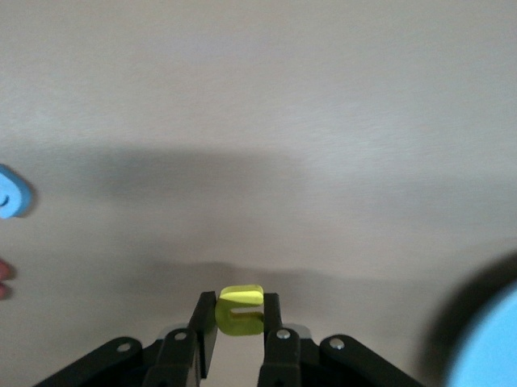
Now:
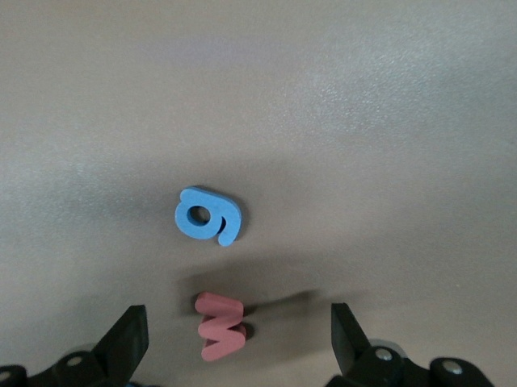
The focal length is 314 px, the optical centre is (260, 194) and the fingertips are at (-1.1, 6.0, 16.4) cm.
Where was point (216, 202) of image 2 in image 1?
[6, 182]
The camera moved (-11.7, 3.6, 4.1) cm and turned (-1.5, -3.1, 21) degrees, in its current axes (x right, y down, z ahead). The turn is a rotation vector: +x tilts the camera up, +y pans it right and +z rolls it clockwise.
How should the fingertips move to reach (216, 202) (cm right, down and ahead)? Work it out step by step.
Same point in image 1: (6, 182)
Lens distortion: small
Without the rotation = (6, 182) rotated by (1.5, 3.1, -21) degrees = (44, 260)
Disparity in x = 44 - 216 = -172 px
Pixels from centre = 44 - 260 = -216 px
Depth = (focal length * move right - pixels from centre * move ahead) / disparity = (314 * (-11.7) - (-216) * 4.1) / (-172) = (-3673.8 - (-885.6)) / (-172) = -2788.2 / (-172) = 16.2 cm
Right of the camera = (x - centre x) * depth / focal length = (216 - 260) * 16.2 / 314 = -2.3 cm
Down from the camera = (y - centre y) * depth / focal length = (202 - 194) * 16.2 / 314 = 0.4 cm
Offset = (right, down, depth) - fingertips = (-2.3, 0.4, 16.2) - (-1.1, 6.0, 16.4) = (-1.2, -5.6, -0.2) cm
Would the fingertips close on that exact spot? no
